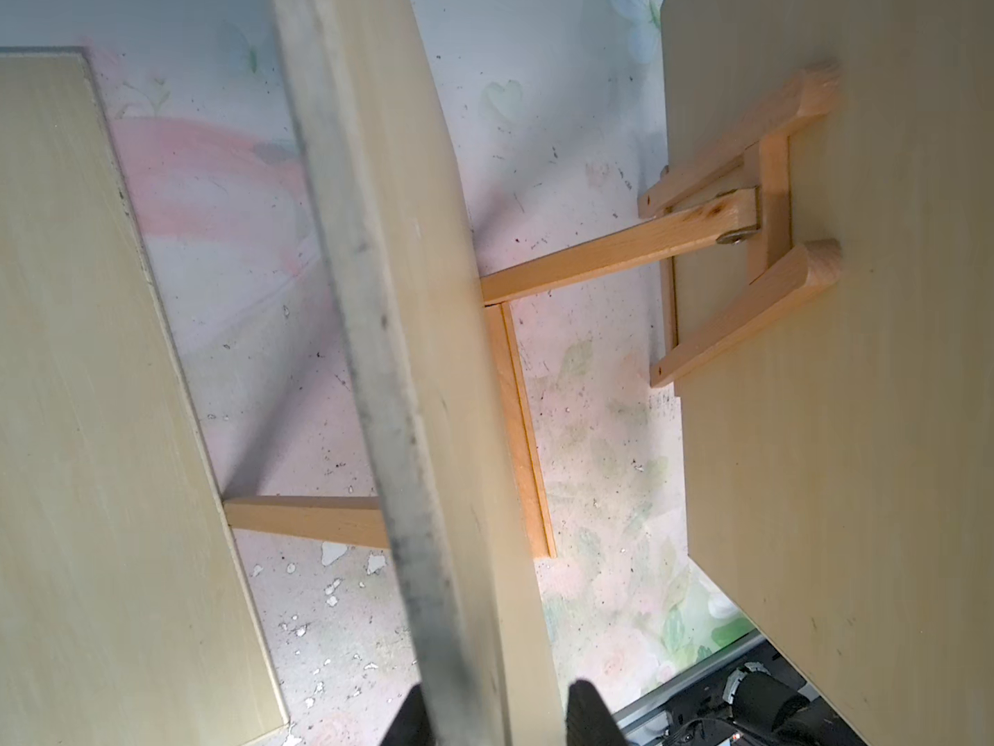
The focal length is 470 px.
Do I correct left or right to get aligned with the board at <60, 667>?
Left, I think.

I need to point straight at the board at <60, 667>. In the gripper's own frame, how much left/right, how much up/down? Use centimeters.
It's 28.7 centimeters left and 18.0 centimeters down.

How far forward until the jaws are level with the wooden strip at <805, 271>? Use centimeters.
14.3 centimeters in the pointing direction.

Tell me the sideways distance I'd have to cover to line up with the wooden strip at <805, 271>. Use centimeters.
Around 13.0 centimeters right.

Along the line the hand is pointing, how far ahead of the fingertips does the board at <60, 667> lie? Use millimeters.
Something like 142 millimeters.

